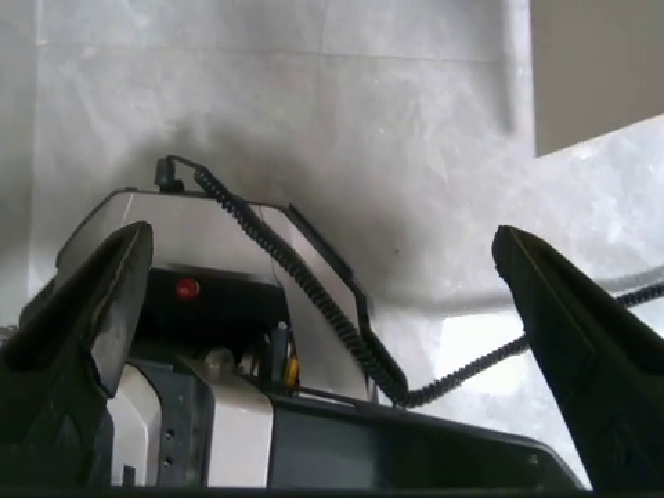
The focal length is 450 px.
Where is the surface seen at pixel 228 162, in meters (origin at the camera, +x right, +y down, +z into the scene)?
(-0.190, -0.159, 0.813)

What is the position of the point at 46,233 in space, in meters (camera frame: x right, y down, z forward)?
(-0.592, -0.033, 0.883)

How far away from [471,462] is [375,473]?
0.073m

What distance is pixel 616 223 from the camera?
0.740 m

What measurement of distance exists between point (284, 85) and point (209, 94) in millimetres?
141

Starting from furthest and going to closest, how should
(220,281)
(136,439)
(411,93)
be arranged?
(411,93) > (220,281) > (136,439)

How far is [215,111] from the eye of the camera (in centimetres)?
80.6

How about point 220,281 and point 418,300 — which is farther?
point 418,300

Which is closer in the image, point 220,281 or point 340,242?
point 220,281

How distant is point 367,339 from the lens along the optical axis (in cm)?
57.9

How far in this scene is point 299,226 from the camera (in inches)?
22.38

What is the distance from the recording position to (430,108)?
29.68 inches

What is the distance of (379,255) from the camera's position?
797mm

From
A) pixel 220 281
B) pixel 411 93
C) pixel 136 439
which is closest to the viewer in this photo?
pixel 136 439

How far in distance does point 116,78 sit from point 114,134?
107 millimetres

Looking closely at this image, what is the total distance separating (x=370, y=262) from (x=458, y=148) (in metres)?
0.238

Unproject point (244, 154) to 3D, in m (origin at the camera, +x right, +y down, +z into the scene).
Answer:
(-0.161, -0.172, 0.807)

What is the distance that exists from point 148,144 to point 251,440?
65.2 cm

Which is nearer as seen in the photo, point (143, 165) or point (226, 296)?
point (226, 296)

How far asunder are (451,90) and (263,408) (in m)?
0.597

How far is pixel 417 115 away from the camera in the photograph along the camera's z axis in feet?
2.488

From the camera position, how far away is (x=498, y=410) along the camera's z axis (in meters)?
0.794

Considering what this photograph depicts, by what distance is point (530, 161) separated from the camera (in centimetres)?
74.4
